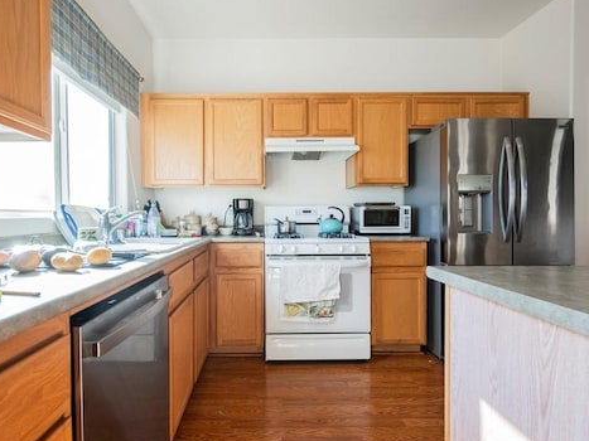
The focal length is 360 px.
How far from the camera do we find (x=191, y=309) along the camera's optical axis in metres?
1.98

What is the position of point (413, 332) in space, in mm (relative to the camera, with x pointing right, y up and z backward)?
(891, -854, -2834)

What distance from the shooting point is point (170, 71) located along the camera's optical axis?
325cm

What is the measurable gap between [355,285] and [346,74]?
1986mm

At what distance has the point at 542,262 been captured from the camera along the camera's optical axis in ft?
8.93

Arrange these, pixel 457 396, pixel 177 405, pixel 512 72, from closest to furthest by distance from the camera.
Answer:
pixel 457 396 < pixel 177 405 < pixel 512 72

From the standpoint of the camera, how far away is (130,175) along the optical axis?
2724mm

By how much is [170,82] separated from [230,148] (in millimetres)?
932

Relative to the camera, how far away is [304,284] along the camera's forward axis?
2607 mm

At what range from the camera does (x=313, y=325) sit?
266 centimetres

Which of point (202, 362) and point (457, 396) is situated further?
point (202, 362)

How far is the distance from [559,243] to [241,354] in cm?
245

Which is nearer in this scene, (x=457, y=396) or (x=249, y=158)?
(x=457, y=396)

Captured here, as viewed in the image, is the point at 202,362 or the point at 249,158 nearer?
the point at 202,362

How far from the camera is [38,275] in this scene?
0.96 m

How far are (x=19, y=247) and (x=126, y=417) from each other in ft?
2.16

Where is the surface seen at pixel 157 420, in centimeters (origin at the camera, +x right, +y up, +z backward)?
(-50, -72, -126)

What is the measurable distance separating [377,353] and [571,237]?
5.28 ft

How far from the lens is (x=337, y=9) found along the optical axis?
2914mm

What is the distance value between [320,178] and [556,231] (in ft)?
5.94

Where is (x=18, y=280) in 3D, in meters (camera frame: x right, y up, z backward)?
(-0.72, -0.16, -0.87)

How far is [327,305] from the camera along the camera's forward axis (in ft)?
8.60

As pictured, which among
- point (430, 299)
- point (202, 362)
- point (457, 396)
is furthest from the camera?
point (430, 299)
